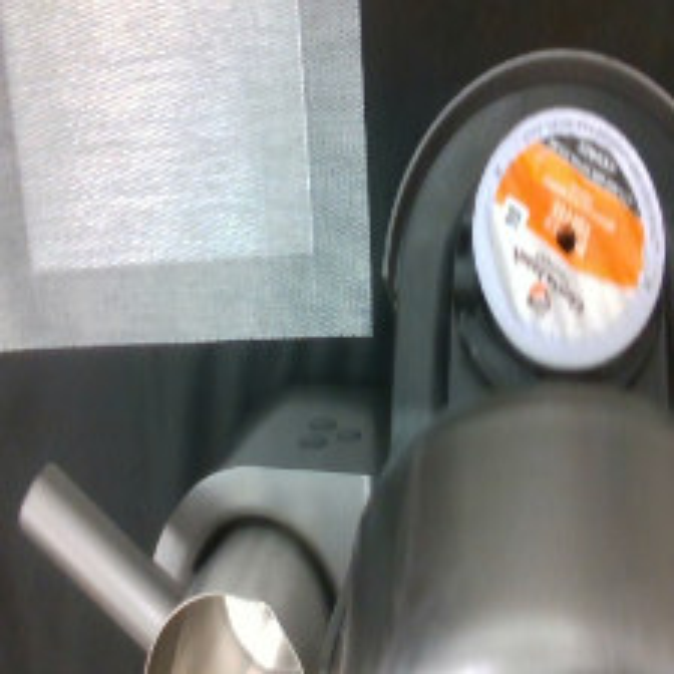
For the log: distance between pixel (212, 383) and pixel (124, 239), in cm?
9.7 cm
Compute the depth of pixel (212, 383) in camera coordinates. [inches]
21.9 in
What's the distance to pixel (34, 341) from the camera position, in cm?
58.9 cm
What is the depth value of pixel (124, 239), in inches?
21.9 in
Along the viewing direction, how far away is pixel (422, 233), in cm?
23.5 cm
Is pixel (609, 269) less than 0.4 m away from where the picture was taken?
yes
